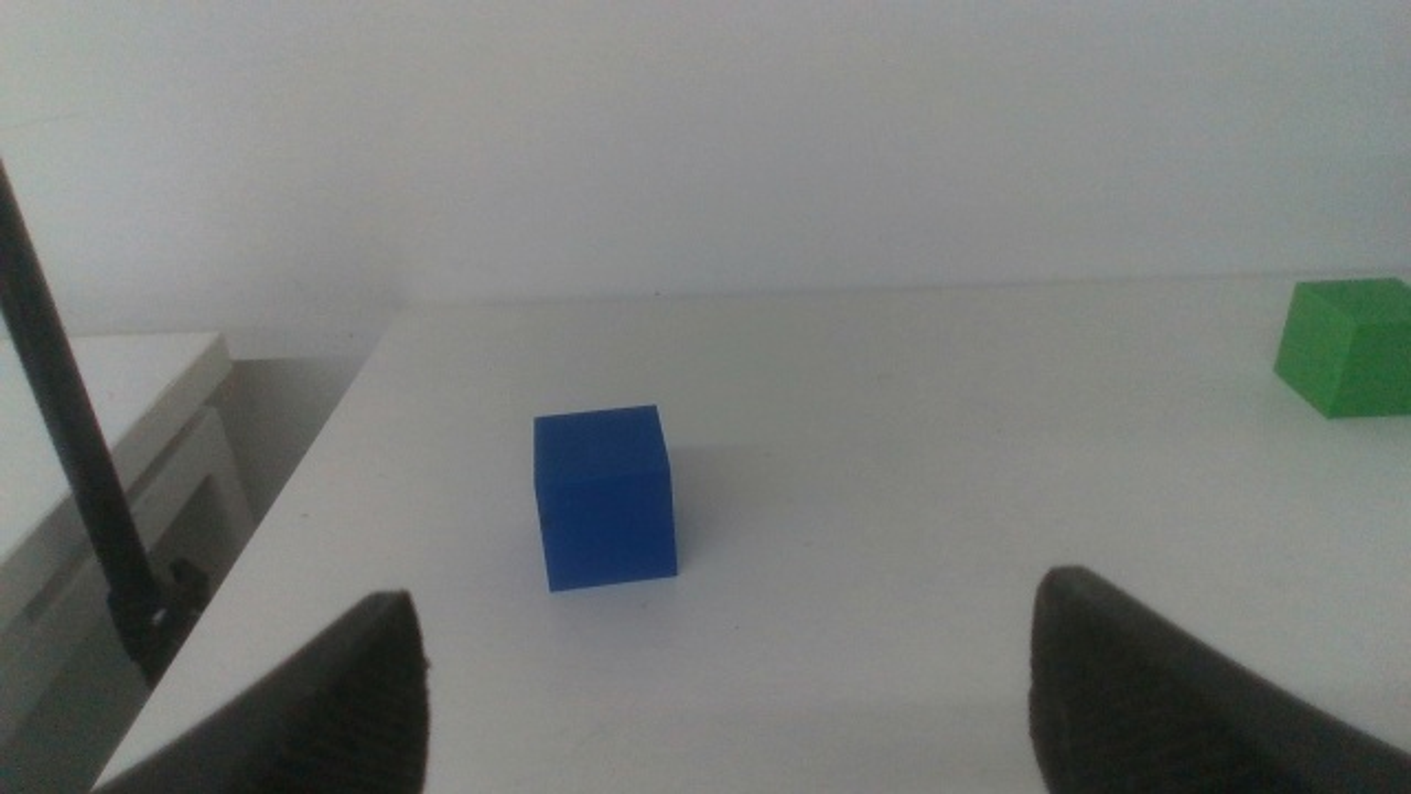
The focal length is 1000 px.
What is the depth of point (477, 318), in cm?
63.4
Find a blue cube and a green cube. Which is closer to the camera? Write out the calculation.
Blue cube: pixel (605, 497), depth ≈ 36.1 cm
Green cube: pixel (1348, 349), depth ≈ 45.5 cm
Depths: 36.1 < 45.5
Answer: blue cube
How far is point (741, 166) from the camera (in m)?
0.600
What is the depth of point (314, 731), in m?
0.089
